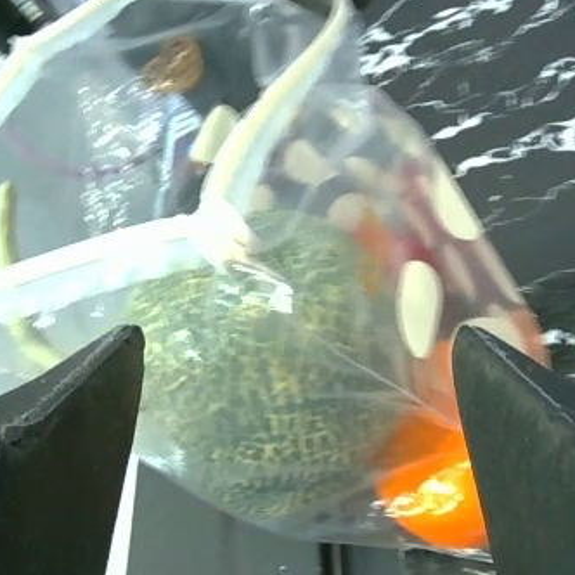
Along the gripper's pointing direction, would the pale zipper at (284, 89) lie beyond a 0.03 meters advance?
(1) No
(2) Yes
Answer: (2)
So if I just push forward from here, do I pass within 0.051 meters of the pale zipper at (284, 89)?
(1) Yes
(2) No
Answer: (1)
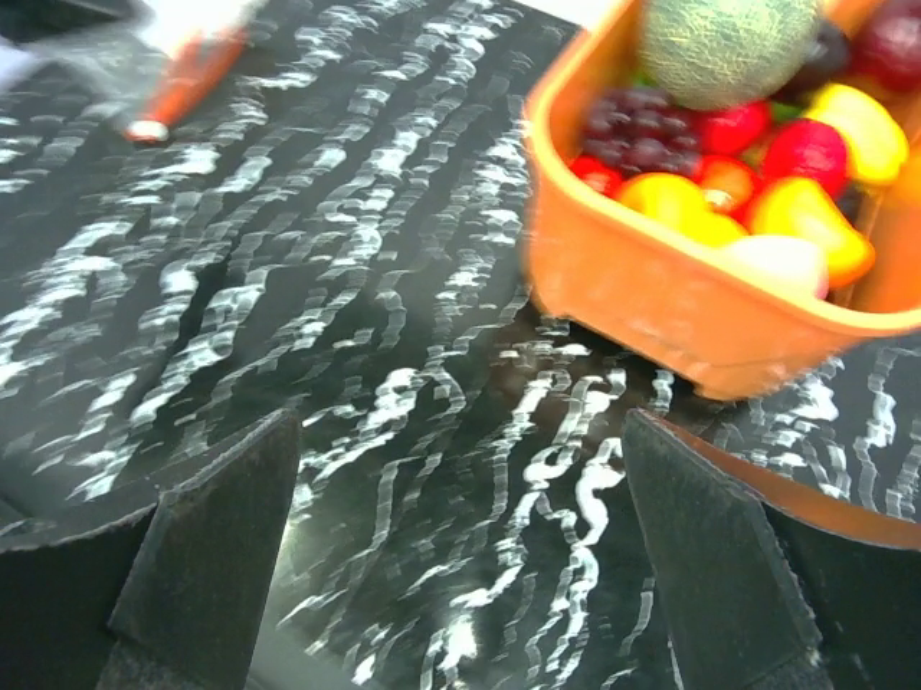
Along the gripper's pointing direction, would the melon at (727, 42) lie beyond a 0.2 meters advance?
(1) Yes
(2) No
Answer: (1)
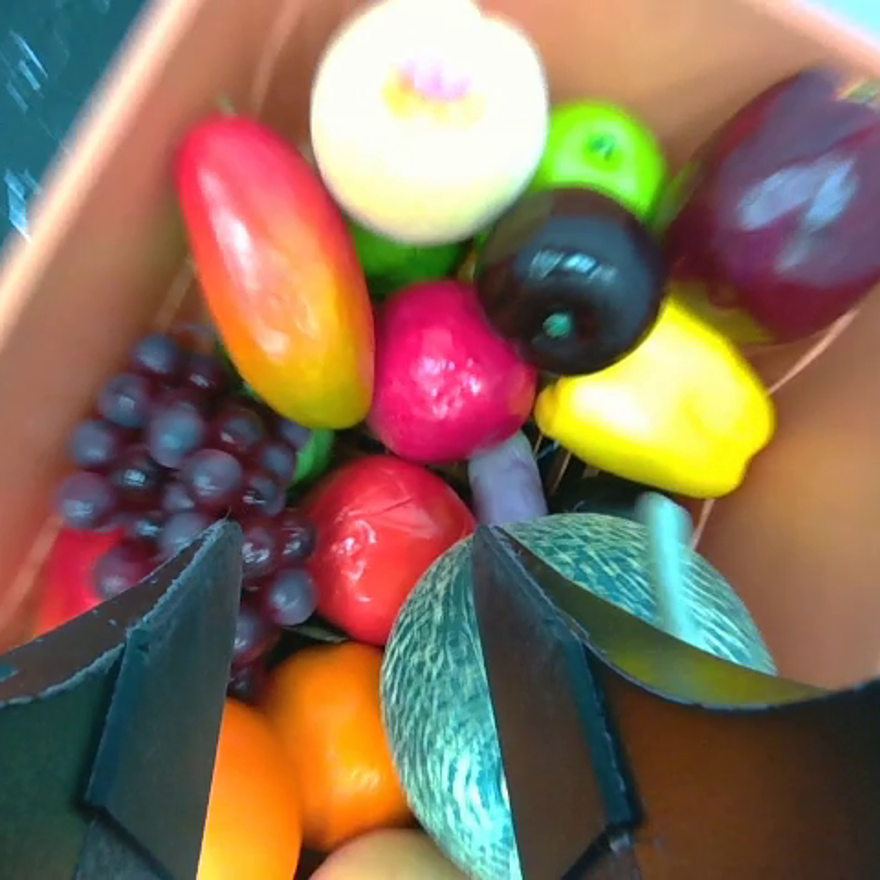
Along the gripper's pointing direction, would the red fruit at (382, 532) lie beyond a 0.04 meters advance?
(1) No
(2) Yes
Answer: (2)
